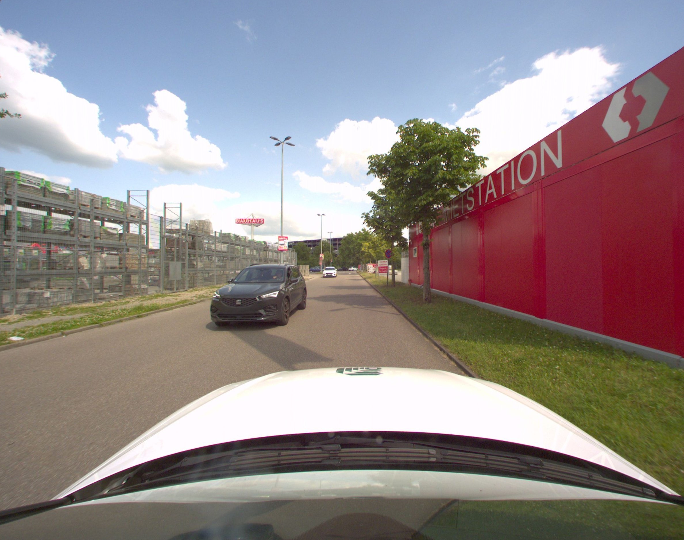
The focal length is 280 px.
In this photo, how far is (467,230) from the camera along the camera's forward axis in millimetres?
8626

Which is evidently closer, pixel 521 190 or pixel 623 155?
pixel 623 155

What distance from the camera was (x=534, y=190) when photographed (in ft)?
17.7

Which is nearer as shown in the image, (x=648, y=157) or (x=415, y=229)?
(x=648, y=157)

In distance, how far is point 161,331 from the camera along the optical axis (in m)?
7.24

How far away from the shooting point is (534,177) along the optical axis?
5.33m

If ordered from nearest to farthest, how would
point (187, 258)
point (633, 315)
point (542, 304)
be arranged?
1. point (633, 315)
2. point (542, 304)
3. point (187, 258)

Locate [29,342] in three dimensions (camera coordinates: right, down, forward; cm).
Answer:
(-673, 153, 641)

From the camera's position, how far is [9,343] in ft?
20.3

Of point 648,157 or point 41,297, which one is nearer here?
point 648,157

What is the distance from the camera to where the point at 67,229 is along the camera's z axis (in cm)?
1100

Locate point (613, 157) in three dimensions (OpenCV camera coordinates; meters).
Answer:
(3.85, -1.56, 3.70)

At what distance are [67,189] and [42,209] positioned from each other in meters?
1.28

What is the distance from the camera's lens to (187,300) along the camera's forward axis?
13.1 metres

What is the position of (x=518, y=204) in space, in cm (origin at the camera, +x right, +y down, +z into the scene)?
(392, -143, 594)

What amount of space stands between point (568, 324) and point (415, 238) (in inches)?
455

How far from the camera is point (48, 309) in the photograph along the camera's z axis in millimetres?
10135

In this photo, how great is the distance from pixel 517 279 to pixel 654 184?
311 centimetres

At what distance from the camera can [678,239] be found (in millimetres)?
2962

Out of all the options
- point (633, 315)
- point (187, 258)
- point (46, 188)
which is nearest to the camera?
point (633, 315)

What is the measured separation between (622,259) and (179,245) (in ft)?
62.9

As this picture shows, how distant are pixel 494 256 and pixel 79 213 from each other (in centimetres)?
1431

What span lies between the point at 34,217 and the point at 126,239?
4.48 m
